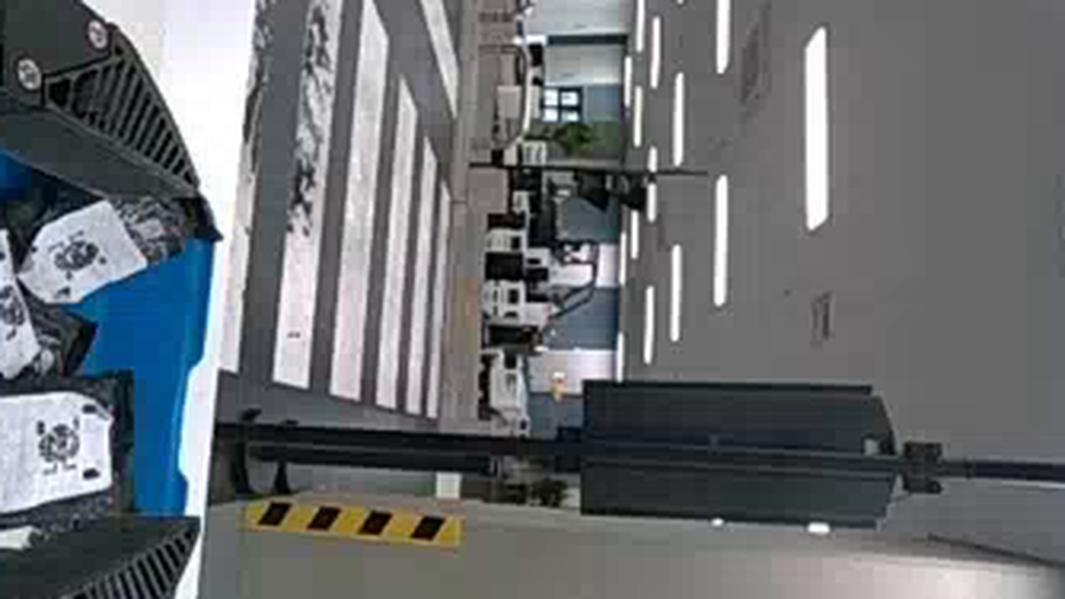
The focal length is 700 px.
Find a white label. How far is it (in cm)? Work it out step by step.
Pixel: (49, 425)
Edge pixels: (47, 397), (57, 498)
Apparent size = √((57 - 47)² + (498 - 397)²) = 101 px
True size ≈ 5.4 cm
Distance from the camera = focal length · true size / apparent size = 700 · 5.4 / 101 = 37.4 cm
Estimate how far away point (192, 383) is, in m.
0.650
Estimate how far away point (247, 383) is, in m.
2.533
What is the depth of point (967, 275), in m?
2.753
